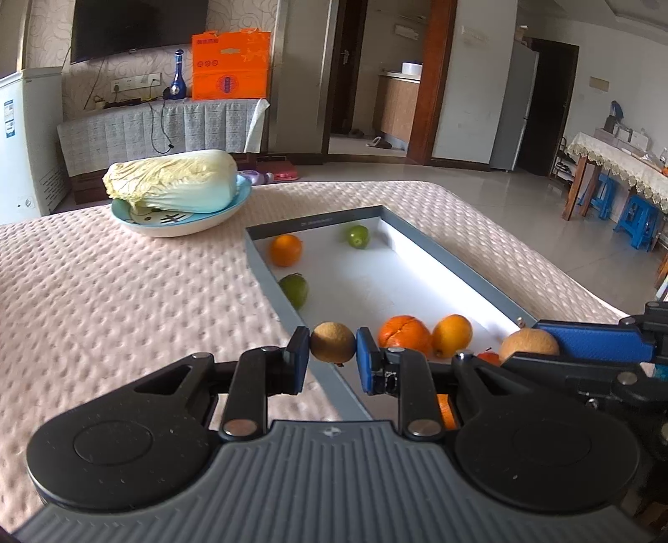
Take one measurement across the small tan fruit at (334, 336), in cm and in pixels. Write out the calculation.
Real span ≈ 1.9 cm
Endpoints: (329, 362), (337, 323)
Span in pixels = √((337 − 329)² + (362 − 323)²) = 40 px
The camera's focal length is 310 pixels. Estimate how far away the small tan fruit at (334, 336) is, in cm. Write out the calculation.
Distance = focal length × real span ÷ span in pixels = 310 × 1.9 ÷ 40 = 14.7 cm
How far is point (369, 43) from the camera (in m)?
2.80
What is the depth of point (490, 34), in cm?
195.8
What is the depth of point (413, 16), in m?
2.70
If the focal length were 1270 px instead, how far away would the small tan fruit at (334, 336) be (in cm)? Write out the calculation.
Distance = focal length × real span ÷ span in pixels = 1270 × 1.9 ÷ 40 = 60.3 cm
